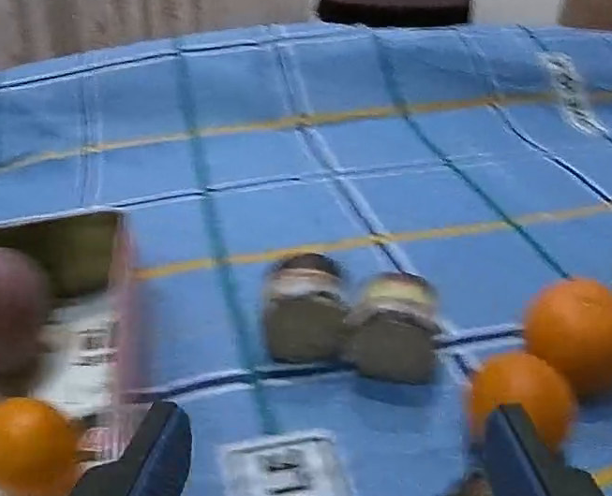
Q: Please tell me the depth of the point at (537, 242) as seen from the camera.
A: 28.6cm
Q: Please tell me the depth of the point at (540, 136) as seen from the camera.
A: 40.5cm
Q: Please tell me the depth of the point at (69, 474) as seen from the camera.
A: 16.3cm
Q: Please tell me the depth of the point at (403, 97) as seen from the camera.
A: 43.2cm
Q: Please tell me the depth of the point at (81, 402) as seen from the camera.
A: 20.5cm
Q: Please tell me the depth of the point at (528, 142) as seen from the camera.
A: 39.5cm
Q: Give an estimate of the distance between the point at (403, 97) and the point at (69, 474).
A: 36.1cm
